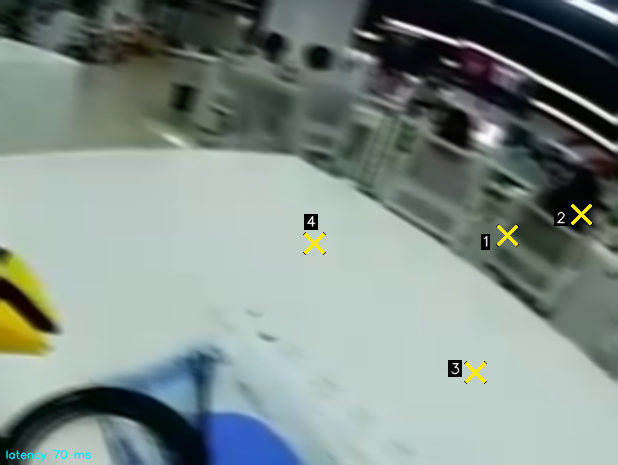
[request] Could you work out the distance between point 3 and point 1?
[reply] roughly 232.3 centimeters
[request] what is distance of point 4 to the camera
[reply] roughly 64.1 centimeters
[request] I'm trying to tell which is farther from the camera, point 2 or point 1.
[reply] point 1
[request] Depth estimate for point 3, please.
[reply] roughly 49.0 centimeters
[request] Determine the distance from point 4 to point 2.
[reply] roughly 221.8 centimeters
